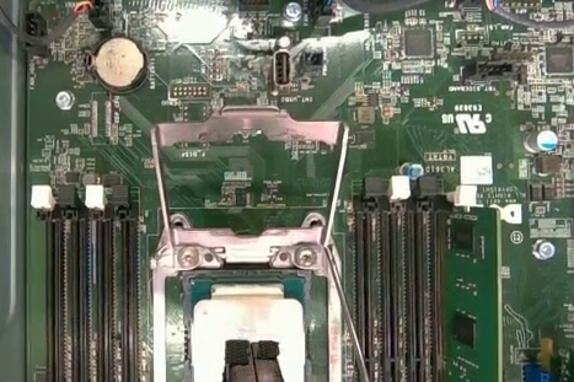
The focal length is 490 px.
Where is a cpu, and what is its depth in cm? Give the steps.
Pixel: (246, 318)
Edge pixels: (191, 337), (305, 333)
Span in the image = √((305 - 191)² + (337 - 333)²) = 114 px
Real span ≈ 4.4 cm
Distance = focal length × real span / span in the image = 490 × 4.4 / 114 = 18.9 cm
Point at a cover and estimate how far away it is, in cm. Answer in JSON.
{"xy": [204, 133], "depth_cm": 19.5}
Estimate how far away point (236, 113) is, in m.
0.195
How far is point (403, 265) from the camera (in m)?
0.195
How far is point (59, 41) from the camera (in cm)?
20.3
